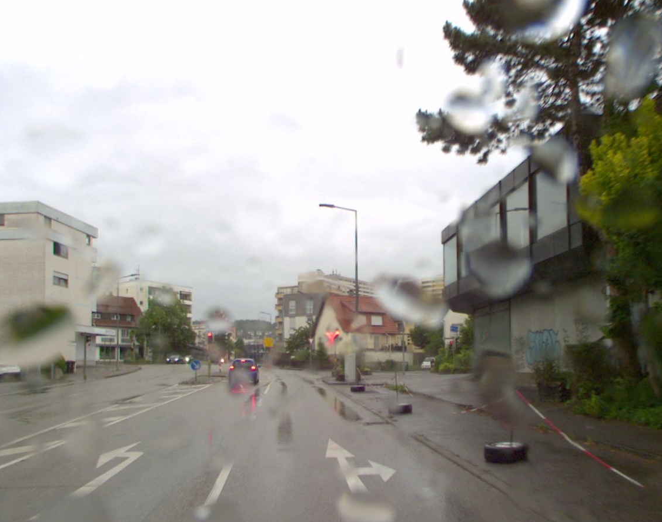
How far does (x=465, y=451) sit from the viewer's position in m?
8.20

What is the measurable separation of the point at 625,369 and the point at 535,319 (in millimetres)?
8168

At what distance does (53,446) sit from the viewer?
9285 millimetres

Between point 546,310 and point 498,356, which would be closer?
point 546,310

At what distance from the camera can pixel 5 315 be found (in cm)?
5178

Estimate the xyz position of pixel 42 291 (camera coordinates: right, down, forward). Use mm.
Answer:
(-25866, 2916, 51756)

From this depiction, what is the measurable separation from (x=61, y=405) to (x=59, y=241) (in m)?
42.6

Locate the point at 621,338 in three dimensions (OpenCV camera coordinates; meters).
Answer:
(6.40, 1.71, 12.31)

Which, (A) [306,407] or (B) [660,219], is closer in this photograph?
(B) [660,219]

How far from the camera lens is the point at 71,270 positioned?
56154mm

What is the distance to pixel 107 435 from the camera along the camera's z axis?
34.5ft

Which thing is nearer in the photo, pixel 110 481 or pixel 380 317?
pixel 110 481

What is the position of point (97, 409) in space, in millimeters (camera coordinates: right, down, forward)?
(-6551, 4143, 15694)

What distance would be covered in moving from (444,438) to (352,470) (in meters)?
2.97

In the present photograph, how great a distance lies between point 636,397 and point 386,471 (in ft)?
22.4

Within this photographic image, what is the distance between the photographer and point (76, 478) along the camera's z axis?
685 centimetres

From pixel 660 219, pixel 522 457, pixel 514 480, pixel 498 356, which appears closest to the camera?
pixel 514 480

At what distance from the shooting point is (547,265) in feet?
56.9

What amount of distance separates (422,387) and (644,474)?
15982 mm

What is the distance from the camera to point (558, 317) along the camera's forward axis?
61.7 ft

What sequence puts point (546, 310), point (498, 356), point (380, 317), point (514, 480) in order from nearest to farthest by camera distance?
1. point (514, 480)
2. point (546, 310)
3. point (498, 356)
4. point (380, 317)

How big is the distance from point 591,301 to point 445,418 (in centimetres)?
715

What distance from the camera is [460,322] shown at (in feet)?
189
